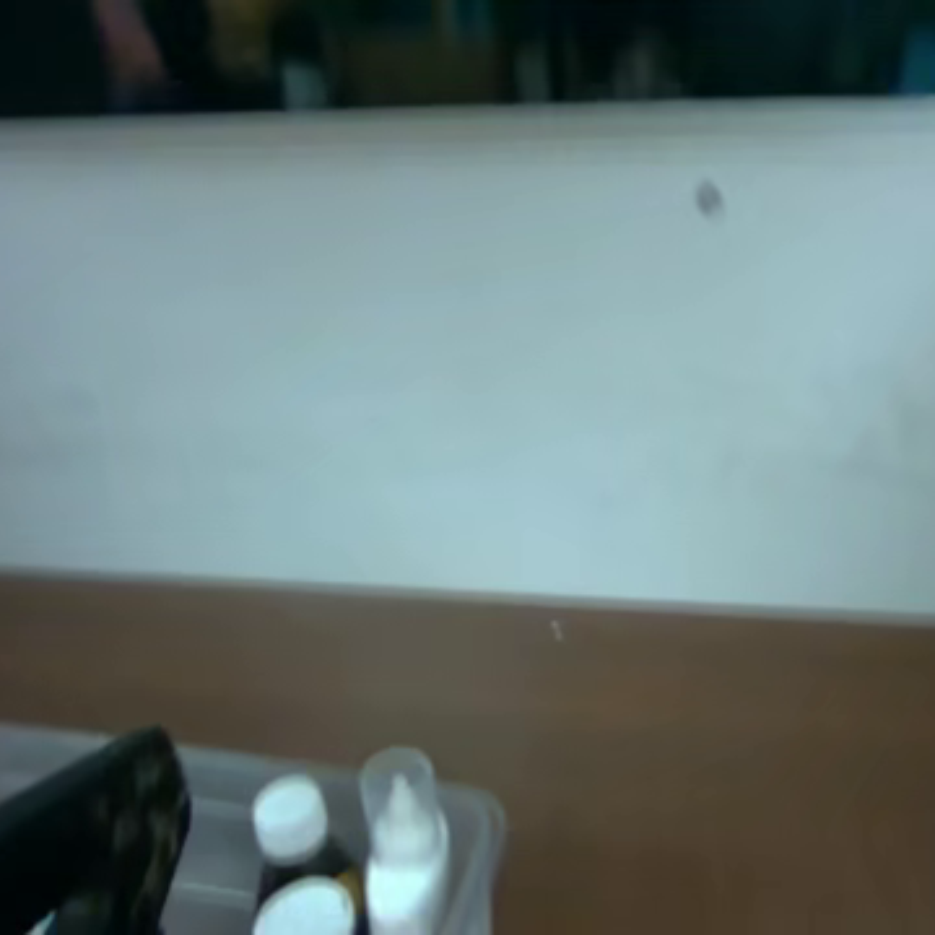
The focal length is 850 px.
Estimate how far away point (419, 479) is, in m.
0.71
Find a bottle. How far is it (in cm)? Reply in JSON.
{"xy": [398, 775], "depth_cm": 35.4}
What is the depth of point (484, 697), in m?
0.62
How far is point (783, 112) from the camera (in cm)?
57.3
